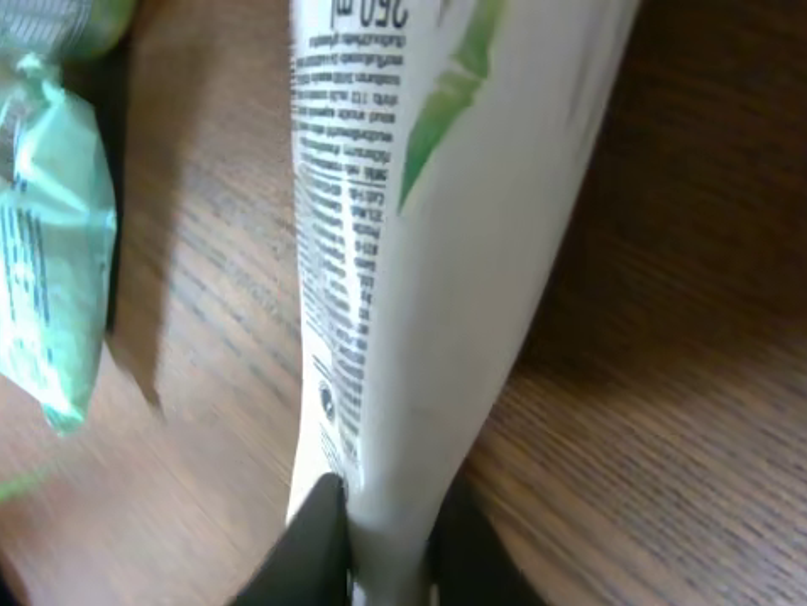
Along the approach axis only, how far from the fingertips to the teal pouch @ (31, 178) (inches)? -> Estimated 3.5 inches.
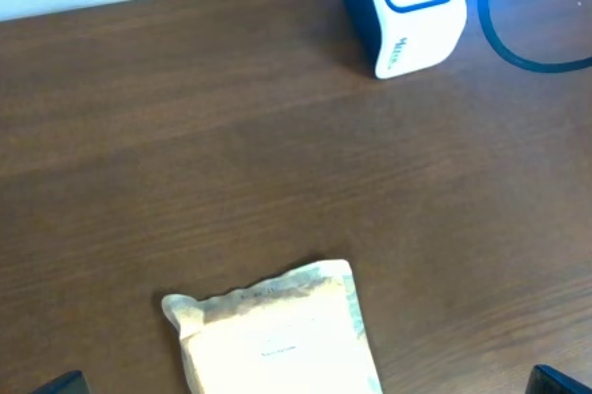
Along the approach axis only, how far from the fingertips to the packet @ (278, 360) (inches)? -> Estimated 7.2 inches.
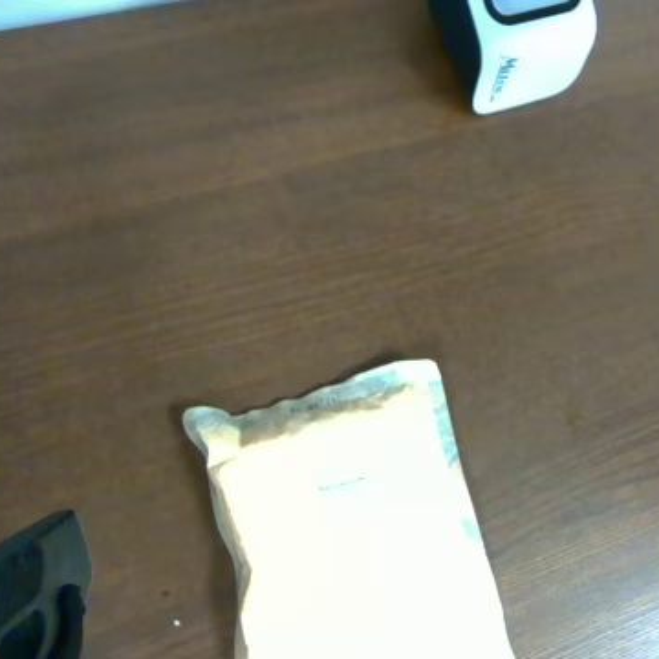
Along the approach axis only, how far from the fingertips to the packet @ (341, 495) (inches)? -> Estimated 7.2 inches.
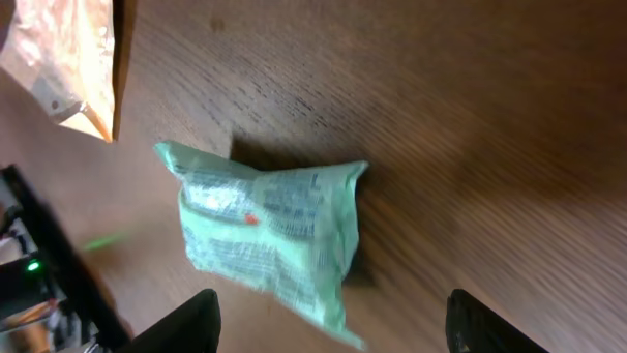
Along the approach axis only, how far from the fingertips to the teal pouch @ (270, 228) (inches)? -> Estimated 1.5 inches.
